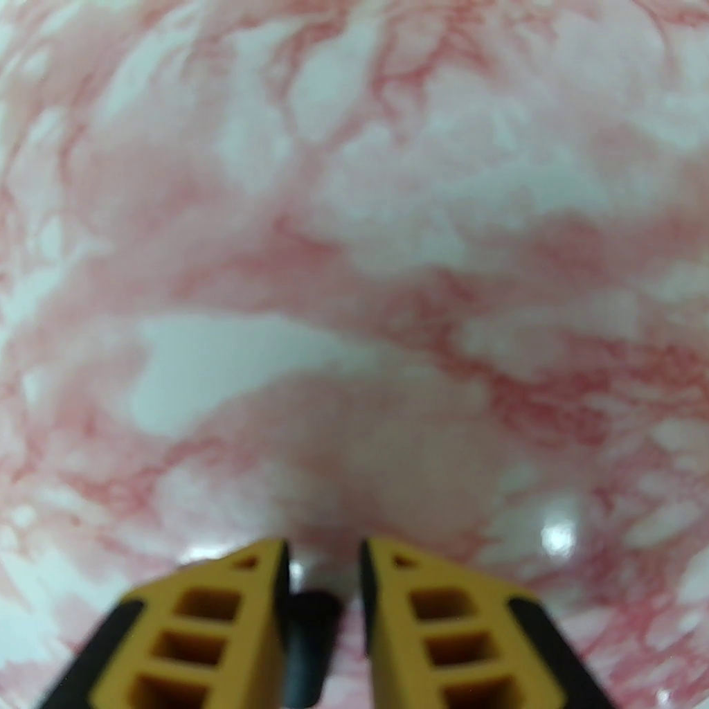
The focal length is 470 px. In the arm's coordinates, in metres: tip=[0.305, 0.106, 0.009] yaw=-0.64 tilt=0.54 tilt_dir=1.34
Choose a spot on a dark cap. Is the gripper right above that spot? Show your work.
Dark cap: pixel (313, 638)
Spot straight below the gripper: (347, 544)
Offset right in the image ≈ -0.007 m
Offset up in the image ≈ -0.026 m
Image right, in the arm's axes = (cos(yaw), sin(yaw)) = (cos(-0.64), sin(-0.64)) = (0.802, -0.597)
Image up, in the arm's axes = (-sin(yaw), cos(yaw)) = (0.597, 0.802)
Move = offset right × image right + offset up × image up = -0.007 × (0.802, -0.597) + (-0.026) × (0.597, 0.802) = (-0.021, -0.017) m
New position = tip + move = (0.305, 0.106) + (-0.021, -0.017) = (0.284, 0.089) m
Distance to move = √((-0.021)² + (-0.017)²) = 0.027 m
Lined up (within 0.02 m)? 0.027 ≥ 0.02, so no
